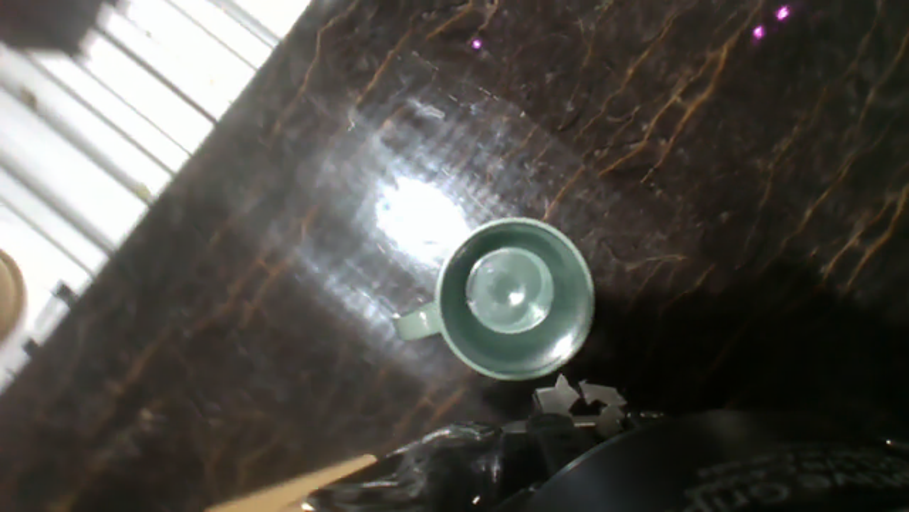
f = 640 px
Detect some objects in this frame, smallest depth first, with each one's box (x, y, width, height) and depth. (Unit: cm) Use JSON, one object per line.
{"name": "green mug", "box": [393, 218, 201, 162], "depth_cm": 42.9}
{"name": "white dish rack", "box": [0, 0, 310, 393], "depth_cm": 44.6}

